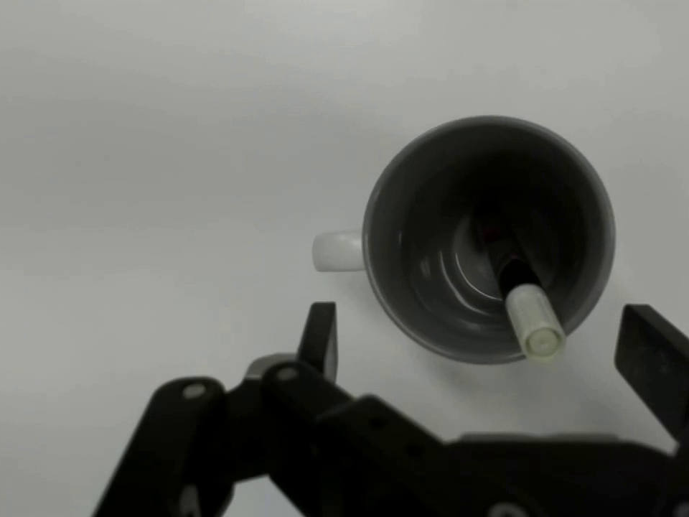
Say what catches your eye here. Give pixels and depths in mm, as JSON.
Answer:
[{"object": "mug", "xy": [409, 186], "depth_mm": 197}, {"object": "pen", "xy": [530, 316], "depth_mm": 156}]

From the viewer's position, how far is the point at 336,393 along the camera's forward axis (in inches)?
4.26

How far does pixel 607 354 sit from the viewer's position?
0.907 ft

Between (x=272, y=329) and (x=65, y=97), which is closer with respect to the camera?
(x=272, y=329)

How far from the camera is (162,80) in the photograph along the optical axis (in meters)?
0.38

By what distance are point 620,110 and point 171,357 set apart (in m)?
0.33

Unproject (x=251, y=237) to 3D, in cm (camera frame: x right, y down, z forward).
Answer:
(-6.1, -1.4, 35.7)

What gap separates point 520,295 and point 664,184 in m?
0.16

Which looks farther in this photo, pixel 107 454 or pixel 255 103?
pixel 107 454

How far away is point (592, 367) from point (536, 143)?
16.0cm

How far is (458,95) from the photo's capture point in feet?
1.00

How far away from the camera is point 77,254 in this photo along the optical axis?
0.41 meters

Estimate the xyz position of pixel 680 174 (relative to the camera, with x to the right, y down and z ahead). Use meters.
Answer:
(0.175, -0.044, 0.263)

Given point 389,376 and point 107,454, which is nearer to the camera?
point 389,376

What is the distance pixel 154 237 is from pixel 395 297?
0.822ft

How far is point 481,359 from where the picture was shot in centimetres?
17.0

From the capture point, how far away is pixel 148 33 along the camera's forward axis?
1.272 ft

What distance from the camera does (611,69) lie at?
0.905ft
